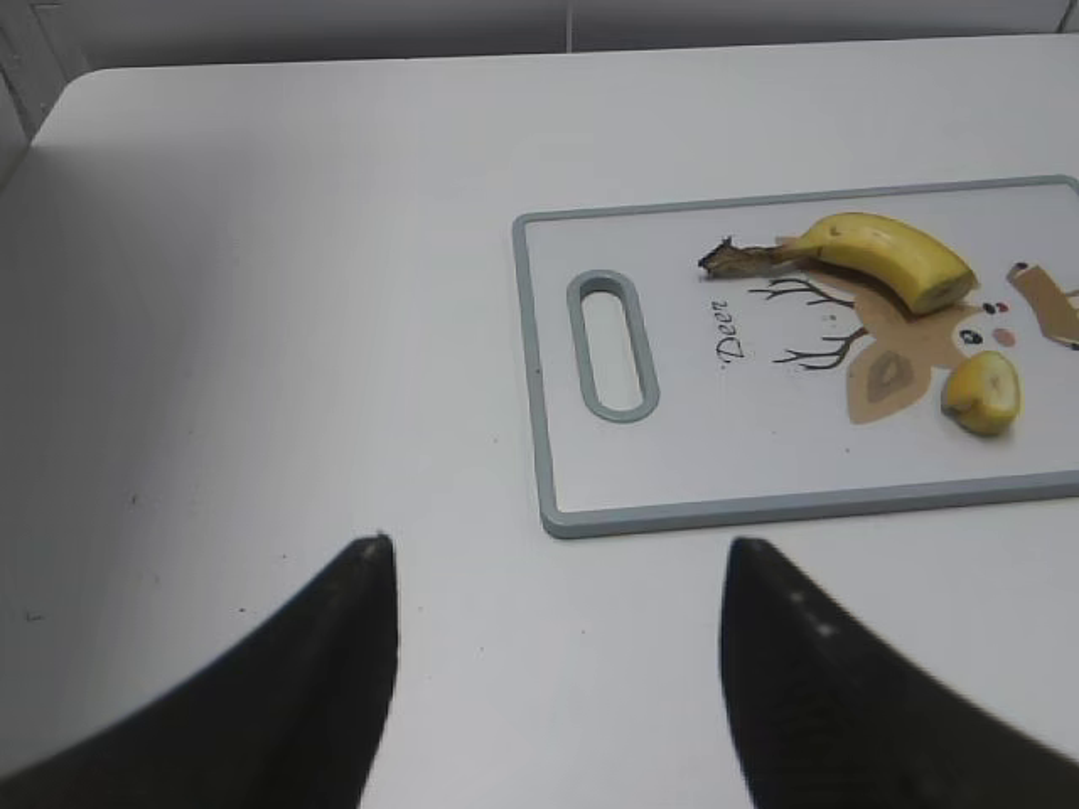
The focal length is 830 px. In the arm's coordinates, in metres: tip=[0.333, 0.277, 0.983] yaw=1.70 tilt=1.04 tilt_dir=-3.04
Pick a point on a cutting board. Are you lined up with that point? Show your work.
Cutting board: pixel (557, 491)
Where the gripper would land, going straight down: below the image
Gap right in the image: about 0.013 m
Gap up in the image: about 0.154 m
Image right, in the arm's axes = (cos(yaw), sin(yaw)) = (cos(1.70), sin(1.70)) = (-0.129, 0.992)
Image up, in the arm's axes = (-sin(yaw), cos(yaw)) = (-0.992, -0.129)
Move = gap right * image right + gap up * image up = 0.013 * (-0.129, 0.992) + 0.154 * (-0.992, -0.129) = (-0.154, -0.007) m
New position = tip + move = (0.333, 0.277) + (-0.154, -0.007) = (0.179, 0.270) m
Length of the move = sqrt((-0.154)^2 + (-0.007)^2) = 0.154 m
Lined up (within 0.02 m)? 0.154 >= 0.02, so no
